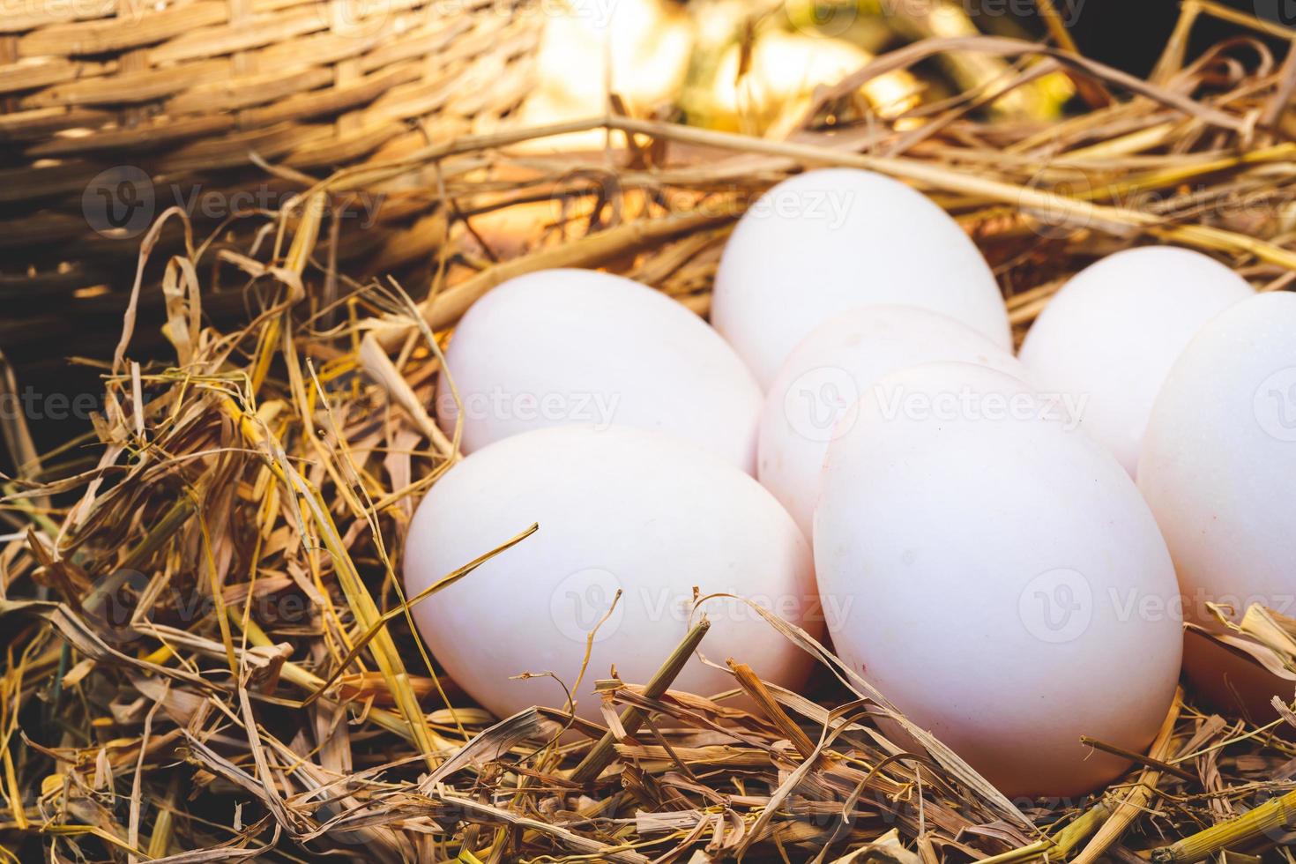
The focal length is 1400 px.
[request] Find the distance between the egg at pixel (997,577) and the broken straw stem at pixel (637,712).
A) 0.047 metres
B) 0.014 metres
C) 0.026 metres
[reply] A
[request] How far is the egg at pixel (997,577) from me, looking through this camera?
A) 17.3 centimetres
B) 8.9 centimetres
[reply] A
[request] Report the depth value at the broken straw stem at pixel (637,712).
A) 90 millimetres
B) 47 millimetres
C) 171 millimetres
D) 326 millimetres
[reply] C
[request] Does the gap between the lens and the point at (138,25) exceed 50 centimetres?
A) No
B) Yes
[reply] A
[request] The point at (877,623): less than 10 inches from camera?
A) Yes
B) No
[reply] A
